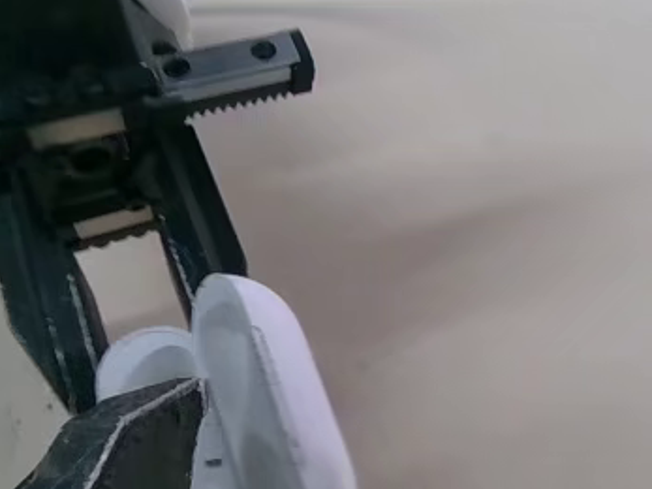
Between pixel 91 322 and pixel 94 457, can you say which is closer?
pixel 94 457

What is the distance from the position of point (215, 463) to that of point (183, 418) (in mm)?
25

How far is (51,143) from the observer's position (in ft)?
0.508

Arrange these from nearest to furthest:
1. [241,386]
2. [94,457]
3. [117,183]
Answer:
[94,457] < [241,386] < [117,183]

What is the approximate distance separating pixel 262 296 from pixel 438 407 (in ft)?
0.332

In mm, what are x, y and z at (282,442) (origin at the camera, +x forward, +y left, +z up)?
(105, 6, -29)

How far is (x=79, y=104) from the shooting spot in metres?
0.149

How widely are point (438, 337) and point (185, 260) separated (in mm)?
90

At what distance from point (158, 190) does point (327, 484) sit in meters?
0.081

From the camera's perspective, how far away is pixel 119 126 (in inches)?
6.18

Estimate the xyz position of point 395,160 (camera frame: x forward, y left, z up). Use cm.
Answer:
(25.3, -2.4, 2.8)

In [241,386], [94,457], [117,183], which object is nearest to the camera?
[94,457]

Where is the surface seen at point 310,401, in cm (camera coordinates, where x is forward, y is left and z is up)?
(10.8, 0.2, -2.3)

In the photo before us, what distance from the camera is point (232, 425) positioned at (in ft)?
0.383

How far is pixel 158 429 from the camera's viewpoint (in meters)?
0.085

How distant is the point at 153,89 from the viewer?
0.503 ft

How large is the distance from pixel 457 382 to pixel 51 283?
11.1cm

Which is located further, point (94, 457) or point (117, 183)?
point (117, 183)

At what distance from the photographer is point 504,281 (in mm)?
224

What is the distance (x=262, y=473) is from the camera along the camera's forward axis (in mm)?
110

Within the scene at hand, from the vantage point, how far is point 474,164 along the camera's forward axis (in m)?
0.251

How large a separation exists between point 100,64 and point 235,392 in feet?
0.244
